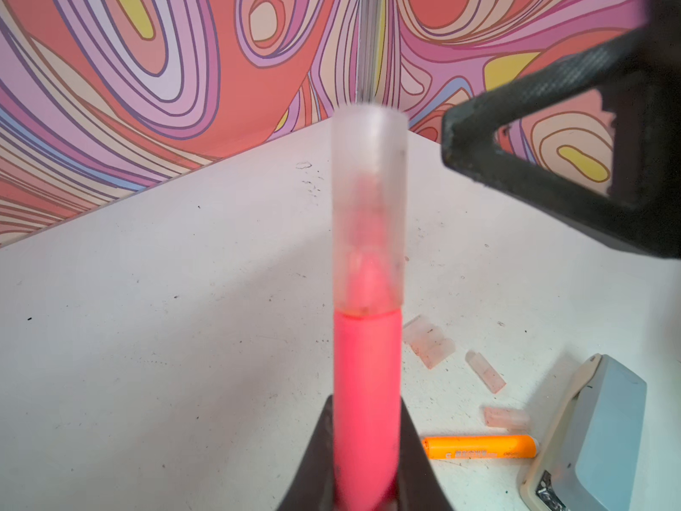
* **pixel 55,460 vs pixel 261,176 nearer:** pixel 55,460
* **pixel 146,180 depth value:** 51.0 centimetres
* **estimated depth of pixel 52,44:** 37.3 centimetres
